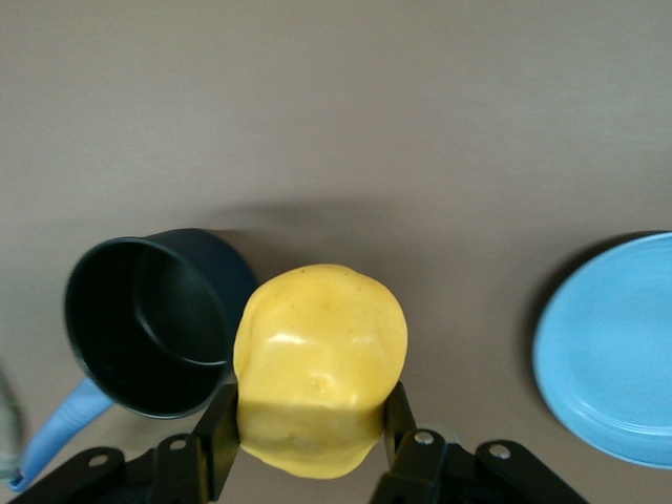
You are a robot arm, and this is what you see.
**Question:** Could you estimate how far the surface at (298, 407) is from the camera? Tell me briefly.
**Answer:** It's roughly 14.4cm from the lens.

**Question:** Using depth, how far is the surface at (435, 68) from the surface at (298, 407)? Tell me briefly.
**Answer:** Around 29.0cm, point to point.

**Question:** Where along the depth axis is the surface at (536, 86), counting from the camera? Tell me briefly.
**Answer:** Its depth is about 31.2cm.

**Question:** What distance separates the surface at (405, 160) from the camera? Tell me briefly.
**Answer:** That's 34.9cm.

